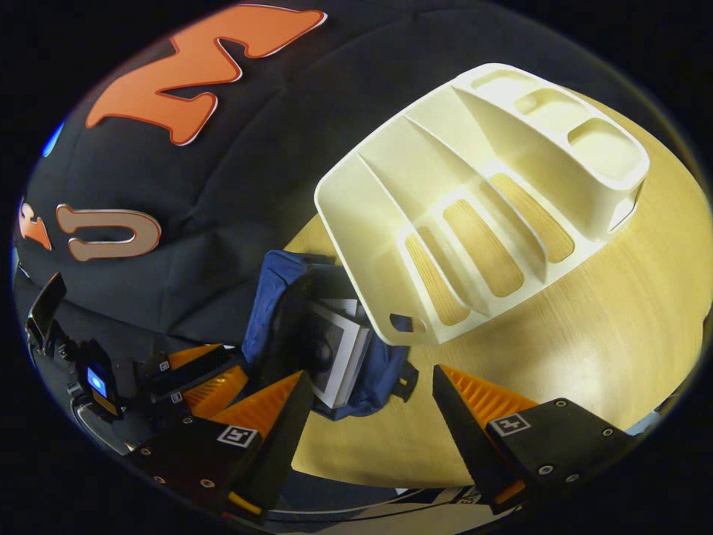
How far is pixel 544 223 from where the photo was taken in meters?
0.238

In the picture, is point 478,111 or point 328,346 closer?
point 478,111

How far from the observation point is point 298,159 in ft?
1.420

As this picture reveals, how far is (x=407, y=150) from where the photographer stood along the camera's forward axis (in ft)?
0.879

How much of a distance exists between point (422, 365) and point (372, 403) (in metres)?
0.115

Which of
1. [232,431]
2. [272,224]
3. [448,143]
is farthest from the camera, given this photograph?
[272,224]

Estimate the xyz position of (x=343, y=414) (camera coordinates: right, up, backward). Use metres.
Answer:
(-0.023, -0.282, -0.333)

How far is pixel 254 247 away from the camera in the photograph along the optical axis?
2.000 feet

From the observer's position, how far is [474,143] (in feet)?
0.838

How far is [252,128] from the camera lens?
320mm

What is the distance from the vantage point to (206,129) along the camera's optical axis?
27.6cm

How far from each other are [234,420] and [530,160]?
35.7 cm

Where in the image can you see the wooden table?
[590,319]

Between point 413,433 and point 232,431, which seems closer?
point 232,431

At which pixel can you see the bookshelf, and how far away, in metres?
[477,200], 0.315 metres

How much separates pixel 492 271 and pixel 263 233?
1.786ft

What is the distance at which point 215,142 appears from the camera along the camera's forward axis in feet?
1.010

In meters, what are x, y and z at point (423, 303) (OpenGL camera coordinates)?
(0.098, -0.059, -0.336)

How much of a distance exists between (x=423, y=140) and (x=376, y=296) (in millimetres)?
228
